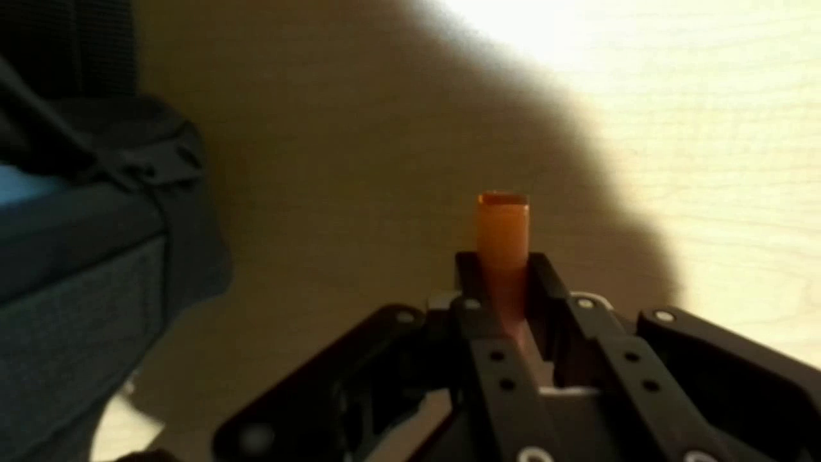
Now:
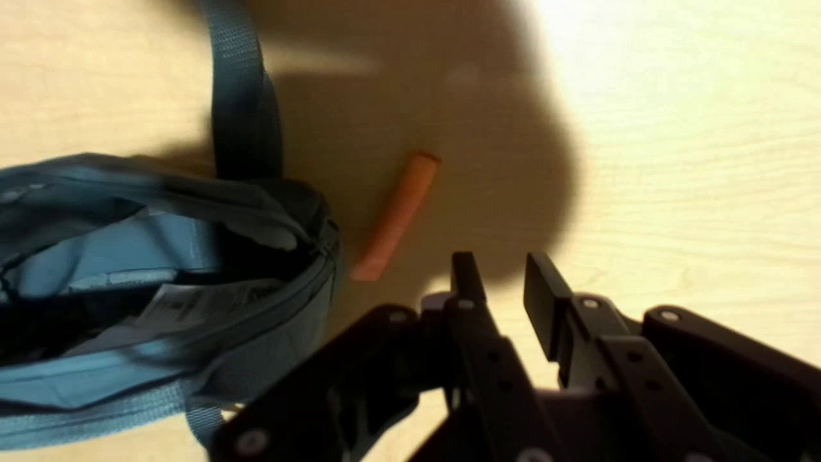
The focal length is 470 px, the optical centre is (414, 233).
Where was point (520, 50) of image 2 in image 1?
out of view
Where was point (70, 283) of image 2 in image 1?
out of view
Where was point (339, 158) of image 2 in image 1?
[247, 80]
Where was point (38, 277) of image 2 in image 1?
out of view
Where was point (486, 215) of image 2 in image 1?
[496, 188]
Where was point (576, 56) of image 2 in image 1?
out of view
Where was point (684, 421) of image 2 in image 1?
on the gripper
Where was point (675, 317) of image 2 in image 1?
on the gripper
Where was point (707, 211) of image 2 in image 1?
out of view
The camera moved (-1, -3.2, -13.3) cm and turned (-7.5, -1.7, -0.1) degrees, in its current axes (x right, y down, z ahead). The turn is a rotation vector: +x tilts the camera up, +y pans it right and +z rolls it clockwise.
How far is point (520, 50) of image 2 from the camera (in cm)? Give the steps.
Match in image 1: out of view, so can't triangulate
Depth by eye ≈ 29.1 cm
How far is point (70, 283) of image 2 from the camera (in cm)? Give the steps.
Match in image 1: out of view, so can't triangulate
Depth by eye ≈ 29.9 cm
